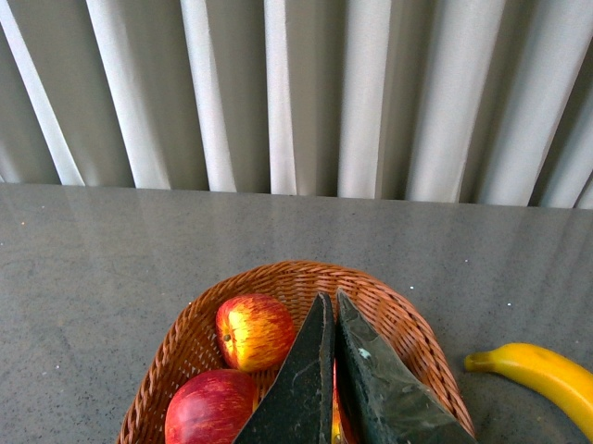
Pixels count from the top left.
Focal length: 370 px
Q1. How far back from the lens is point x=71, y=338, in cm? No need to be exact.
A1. approx. 40 cm

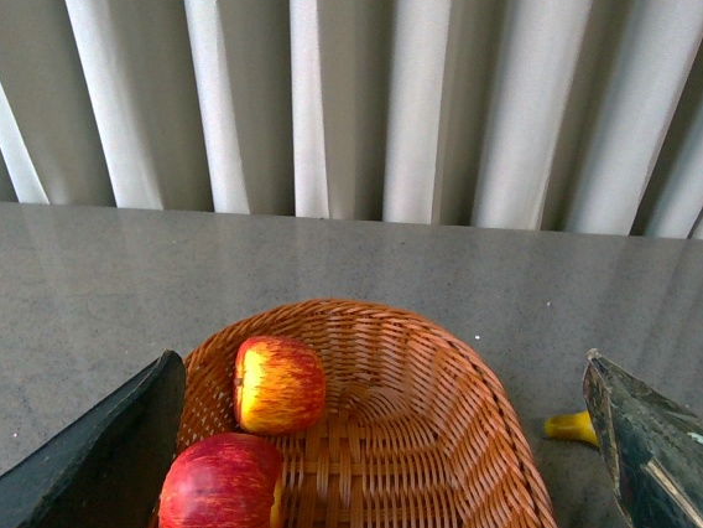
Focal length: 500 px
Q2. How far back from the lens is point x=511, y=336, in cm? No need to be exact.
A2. approx. 49 cm

